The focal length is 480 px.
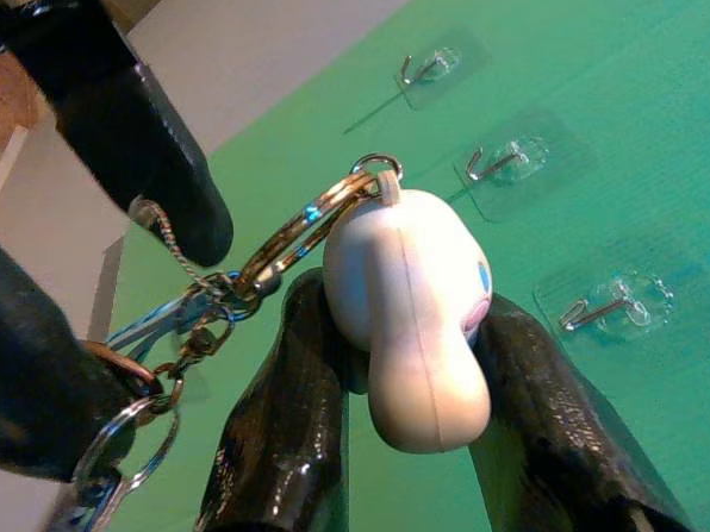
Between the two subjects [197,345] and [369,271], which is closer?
[369,271]

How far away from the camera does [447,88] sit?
303mm

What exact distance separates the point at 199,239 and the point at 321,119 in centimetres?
25.6

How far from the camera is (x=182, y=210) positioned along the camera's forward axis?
0.122 meters

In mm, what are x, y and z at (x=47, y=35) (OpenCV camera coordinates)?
(-61, -46, 94)

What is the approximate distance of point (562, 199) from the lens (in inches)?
8.93

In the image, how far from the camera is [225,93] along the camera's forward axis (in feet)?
1.687

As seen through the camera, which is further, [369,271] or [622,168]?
[622,168]

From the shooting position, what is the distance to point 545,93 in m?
0.261

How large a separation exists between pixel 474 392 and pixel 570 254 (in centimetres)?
17.0

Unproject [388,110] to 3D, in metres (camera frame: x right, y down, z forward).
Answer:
(0.022, -0.107, 0.325)

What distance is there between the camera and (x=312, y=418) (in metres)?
0.061

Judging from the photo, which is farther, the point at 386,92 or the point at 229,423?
the point at 386,92

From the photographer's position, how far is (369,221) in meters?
0.072

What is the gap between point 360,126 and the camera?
0.333 meters

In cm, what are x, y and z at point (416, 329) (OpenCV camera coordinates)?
(0.8, 0.9, 6.5)

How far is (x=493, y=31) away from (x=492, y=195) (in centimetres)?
12.9

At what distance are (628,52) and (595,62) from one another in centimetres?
1.6

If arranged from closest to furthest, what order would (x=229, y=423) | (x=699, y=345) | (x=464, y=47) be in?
(x=229, y=423)
(x=699, y=345)
(x=464, y=47)

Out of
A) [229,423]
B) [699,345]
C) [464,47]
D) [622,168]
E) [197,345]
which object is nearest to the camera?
[229,423]

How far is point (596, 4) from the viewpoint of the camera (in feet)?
0.884

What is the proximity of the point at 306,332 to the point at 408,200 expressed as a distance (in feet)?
0.083
